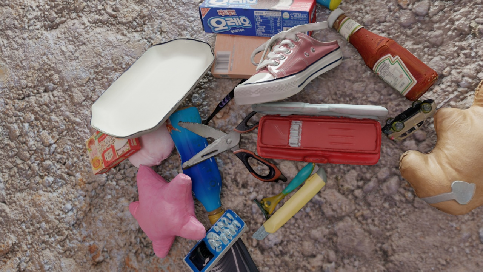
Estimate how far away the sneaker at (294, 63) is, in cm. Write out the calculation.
Edges: (234, 96), (337, 41)
Real span parallel to the image plane ≈ 18.4 cm
Span in the image = √((337 - 234)² + (96 - 41)²) = 117 px
Focal length ≈ 350 px
Distance from the camera = focal length · real span / span in the image = 350 · 18.4 / 117 = 55.0 cm
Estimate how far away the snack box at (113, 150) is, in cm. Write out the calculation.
Edges: (85, 146), (141, 146)
Real span parallel to the image plane ≈ 11.0 cm
Span in the image = 141 - 85 = 56 px
Distance from the camera = focal length · real span / span in the image = 350 · 11.0 / 56 = 68.8 cm
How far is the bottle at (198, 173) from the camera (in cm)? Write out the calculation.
Edges: (179, 109), (218, 219)
Real span parallel to the image plane ≈ 21.5 cm
Span in the image = √((218 - 179)² + (219 - 109)²) = 117 px
Distance from the camera = focal length · real span / span in the image = 350 · 21.5 / 117 = 64.3 cm
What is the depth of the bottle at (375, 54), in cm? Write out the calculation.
Edges: (329, 14), (428, 89)
Real span parallel to the image plane ≈ 20.9 cm
Span in the image = √((428 - 329)² + (89 - 14)²) = 124 px
Distance from the camera = focal length · real span / span in the image = 350 · 20.9 / 124 = 59.0 cm
